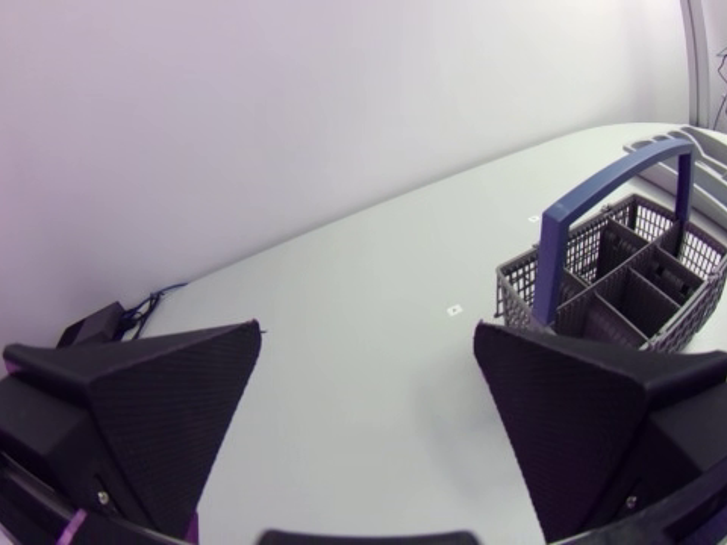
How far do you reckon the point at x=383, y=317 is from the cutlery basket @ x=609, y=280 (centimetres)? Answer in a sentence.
In the real scene, the point at x=383, y=317 and the cutlery basket @ x=609, y=280 are separated by 29.4 centimetres, point to point.
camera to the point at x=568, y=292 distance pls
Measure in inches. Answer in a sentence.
Along the camera's viewing axis, the point at x=568, y=292 is 10.7 inches out.
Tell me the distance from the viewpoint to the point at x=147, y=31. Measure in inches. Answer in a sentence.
The point at x=147, y=31 sits 17.1 inches from the camera.
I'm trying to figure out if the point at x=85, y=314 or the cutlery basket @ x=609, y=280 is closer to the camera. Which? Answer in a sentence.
Measured from the camera, the closer of the point at x=85, y=314 and the cutlery basket @ x=609, y=280 is the cutlery basket @ x=609, y=280.
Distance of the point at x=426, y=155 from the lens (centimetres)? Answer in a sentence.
The distance from the camera to the point at x=426, y=155 is 71.4 centimetres.
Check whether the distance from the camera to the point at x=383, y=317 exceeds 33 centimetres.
Yes.
